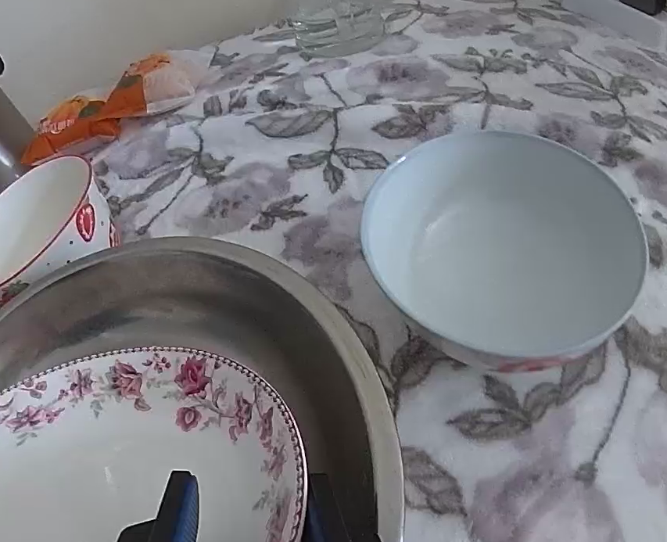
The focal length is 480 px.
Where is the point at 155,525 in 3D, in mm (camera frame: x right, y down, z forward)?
(-36, 53, 85)

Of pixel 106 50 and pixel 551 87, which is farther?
pixel 106 50

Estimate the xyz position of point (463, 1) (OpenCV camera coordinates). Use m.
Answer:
(0.145, -0.283, 0.434)

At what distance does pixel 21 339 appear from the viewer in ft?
0.661

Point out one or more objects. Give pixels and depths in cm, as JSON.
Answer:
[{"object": "orange snack packet", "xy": [109, 103], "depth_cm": 37.6}, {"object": "pale round bowl", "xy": [498, 252], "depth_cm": 20.4}, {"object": "strawberry bowl", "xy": [30, 230], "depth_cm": 30.1}, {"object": "large steel basin", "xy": [235, 270], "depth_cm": 18.7}]

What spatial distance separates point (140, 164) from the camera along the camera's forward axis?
346mm

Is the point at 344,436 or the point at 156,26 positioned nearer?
the point at 344,436

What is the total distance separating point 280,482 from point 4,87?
590mm

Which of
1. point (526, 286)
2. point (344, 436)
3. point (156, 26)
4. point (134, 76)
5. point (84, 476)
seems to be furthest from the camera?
point (156, 26)

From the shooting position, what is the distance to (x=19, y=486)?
15.6 centimetres

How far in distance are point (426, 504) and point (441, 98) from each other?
267 millimetres

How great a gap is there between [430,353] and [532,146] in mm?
106

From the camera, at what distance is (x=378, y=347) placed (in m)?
0.214

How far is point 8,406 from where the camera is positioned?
17.0cm

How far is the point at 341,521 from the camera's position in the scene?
93 millimetres

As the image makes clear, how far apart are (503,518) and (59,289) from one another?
22.1 cm

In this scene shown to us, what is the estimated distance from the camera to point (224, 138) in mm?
340

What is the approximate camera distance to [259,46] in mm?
448
